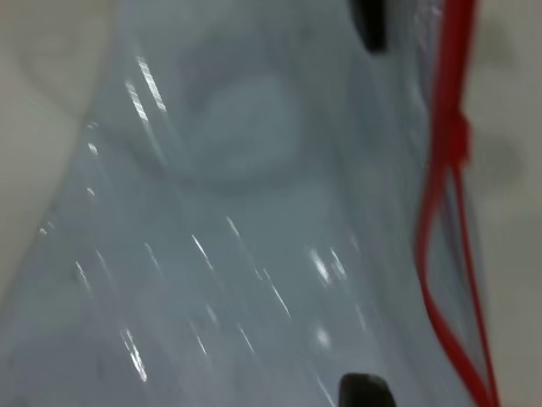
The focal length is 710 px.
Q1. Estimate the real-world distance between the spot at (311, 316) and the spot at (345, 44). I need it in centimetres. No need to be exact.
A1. 14 centimetres.

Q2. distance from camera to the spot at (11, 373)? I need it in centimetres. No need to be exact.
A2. 31 centimetres.

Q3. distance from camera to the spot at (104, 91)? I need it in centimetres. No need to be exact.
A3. 35 centimetres.

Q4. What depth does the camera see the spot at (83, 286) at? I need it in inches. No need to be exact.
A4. 13 inches.

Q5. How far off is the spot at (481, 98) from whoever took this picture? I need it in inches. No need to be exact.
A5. 13 inches.

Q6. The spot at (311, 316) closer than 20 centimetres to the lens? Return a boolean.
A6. False

